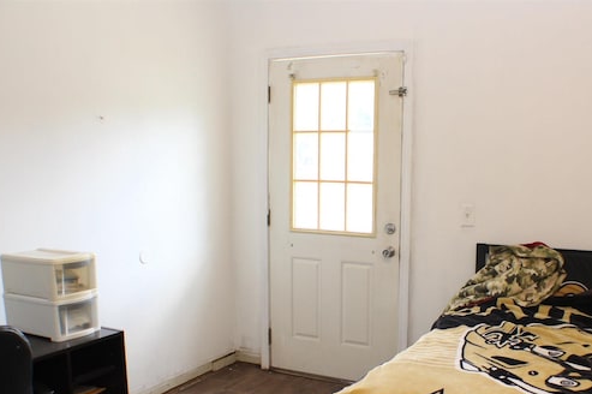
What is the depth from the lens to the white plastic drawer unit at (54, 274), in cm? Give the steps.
Opposite edges: (1, 273), (96, 273)
Actual size across the view: about 37.4 cm
Size in the image = 96 - 1 = 95 px
Focal length: about 580 px
Distance from the camera = focal length * actual size / size in the image = 580 * 37.4 / 95 = 228.3 cm
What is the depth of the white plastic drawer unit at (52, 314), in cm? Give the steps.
Opposite edges: (5, 318), (98, 317)
Actual size across the view: about 36.3 cm
Size in the image = sqrt((98 - 5)^2 + (318 - 317)^2) = 93 px
Distance from the camera = focal length * actual size / size in the image = 580 * 36.3 / 93 = 226.4 cm
